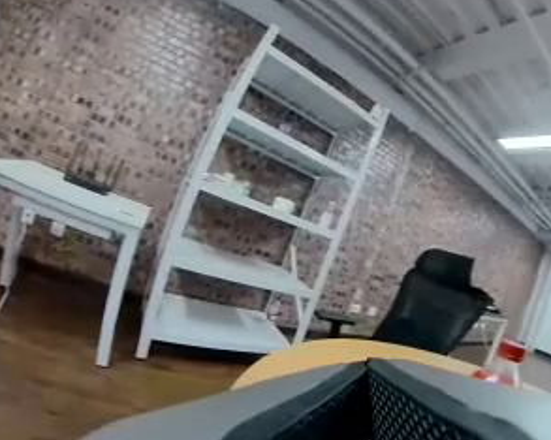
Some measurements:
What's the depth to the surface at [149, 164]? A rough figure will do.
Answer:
It's about 209 cm away.
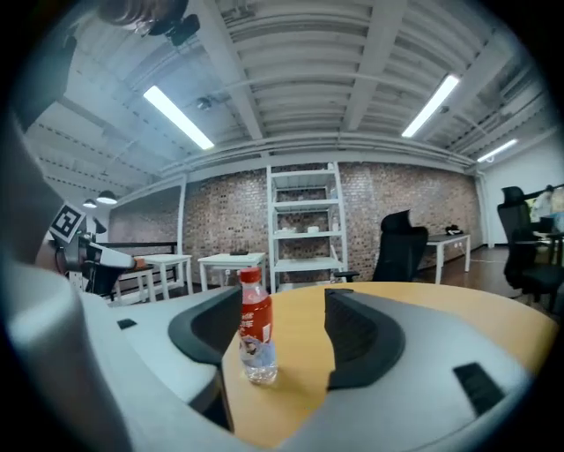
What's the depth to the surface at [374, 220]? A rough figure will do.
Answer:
It's about 221 cm away.
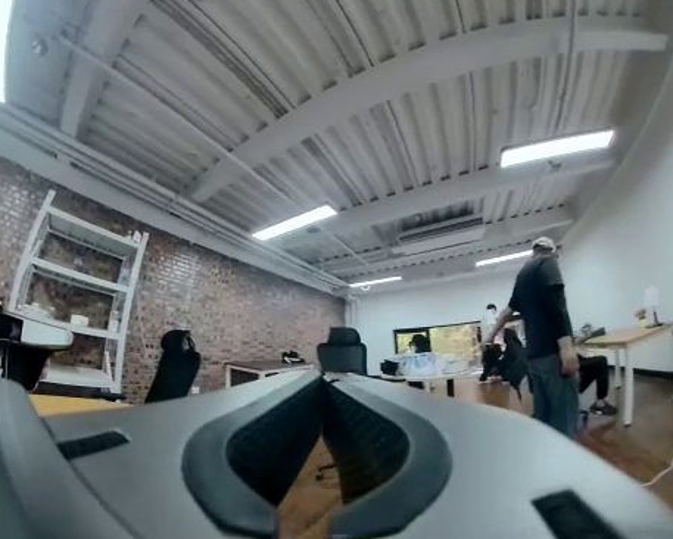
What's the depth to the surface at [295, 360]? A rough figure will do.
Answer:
It's about 342 cm away.
